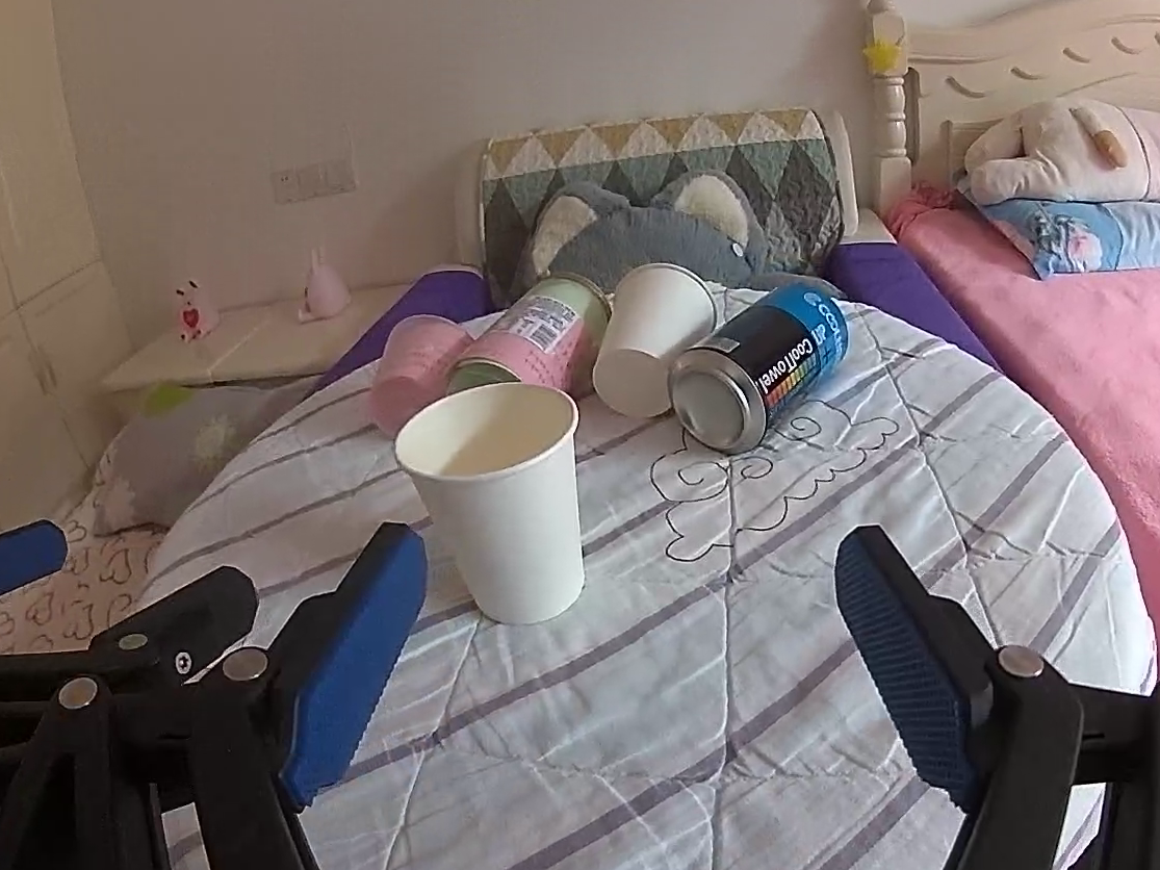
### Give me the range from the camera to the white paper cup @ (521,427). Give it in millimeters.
272 millimeters.

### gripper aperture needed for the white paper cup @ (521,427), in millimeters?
57 millimeters.

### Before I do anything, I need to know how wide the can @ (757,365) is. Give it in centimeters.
5.8 centimeters.

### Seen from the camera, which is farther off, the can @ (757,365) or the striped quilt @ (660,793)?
The can.

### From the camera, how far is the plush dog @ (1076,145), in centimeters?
90.4 centimeters.

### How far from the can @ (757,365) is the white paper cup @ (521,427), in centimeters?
12.8 centimeters.

